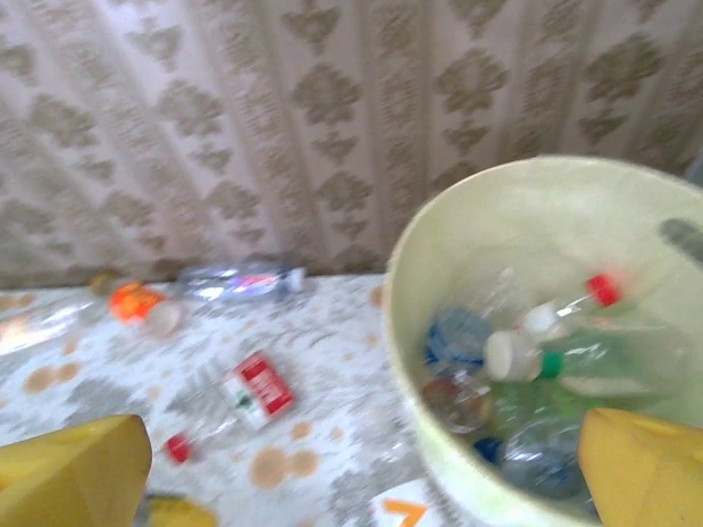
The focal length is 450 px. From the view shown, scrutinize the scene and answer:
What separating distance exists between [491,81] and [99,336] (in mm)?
627

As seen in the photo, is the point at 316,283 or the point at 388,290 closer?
the point at 388,290

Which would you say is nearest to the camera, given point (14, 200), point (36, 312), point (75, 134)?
point (75, 134)

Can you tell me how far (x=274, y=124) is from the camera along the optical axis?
467 millimetres

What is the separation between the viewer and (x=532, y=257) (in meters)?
0.420

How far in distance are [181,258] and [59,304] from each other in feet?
0.602

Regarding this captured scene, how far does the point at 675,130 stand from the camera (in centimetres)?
46.2

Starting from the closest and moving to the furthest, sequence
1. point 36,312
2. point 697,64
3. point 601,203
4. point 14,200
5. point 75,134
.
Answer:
point 601,203 → point 697,64 → point 75,134 → point 14,200 → point 36,312

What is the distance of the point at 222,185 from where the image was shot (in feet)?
1.769

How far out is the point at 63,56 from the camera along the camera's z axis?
40.9cm

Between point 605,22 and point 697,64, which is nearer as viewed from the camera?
point 605,22

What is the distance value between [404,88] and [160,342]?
481 mm

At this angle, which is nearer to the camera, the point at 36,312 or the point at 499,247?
the point at 499,247

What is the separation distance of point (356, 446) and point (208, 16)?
47.1 centimetres

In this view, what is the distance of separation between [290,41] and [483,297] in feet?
0.991

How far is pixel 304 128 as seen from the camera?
1.544ft

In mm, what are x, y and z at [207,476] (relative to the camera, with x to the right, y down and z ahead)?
(-171, 253, 525)

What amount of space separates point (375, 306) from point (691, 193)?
1.307ft

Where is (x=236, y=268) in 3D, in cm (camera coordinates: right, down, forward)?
(-16.6, 0.7, 64.4)

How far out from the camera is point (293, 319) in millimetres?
636

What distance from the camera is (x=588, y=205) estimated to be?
0.368 metres

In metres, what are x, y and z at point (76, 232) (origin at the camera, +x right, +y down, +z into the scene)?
(-0.379, -0.043, 0.613)

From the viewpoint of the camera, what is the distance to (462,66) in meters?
0.410
